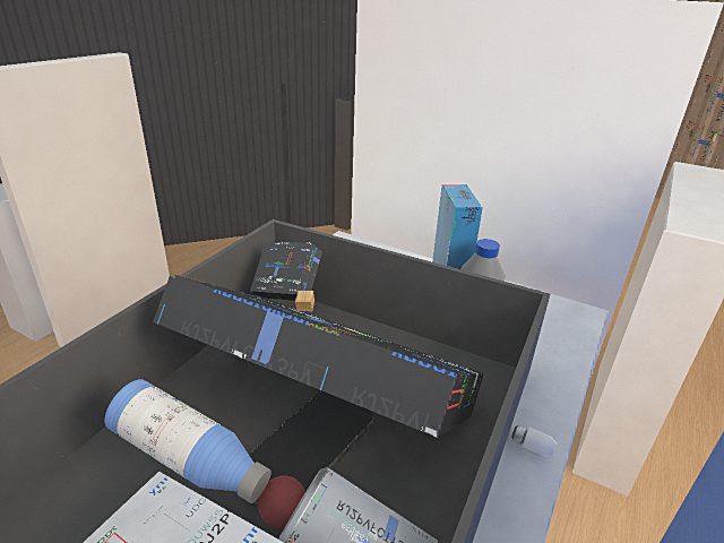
<question>Guess how far the plug near (534, 440) is from the lens.
A: 243 millimetres
B: 532 millimetres
C: 1167 millimetres</question>
<answer>B</answer>
<question>Figure out whether the ball near (279, 500) or the phone near (312, 439) is nearer the camera.
A: the phone
B: the ball</question>
<answer>B</answer>
<question>The spot at (291, 76) and the box near (285, 270): which is further from the camera?
A: the spot at (291, 76)
B: the box near (285, 270)</question>
<answer>A</answer>
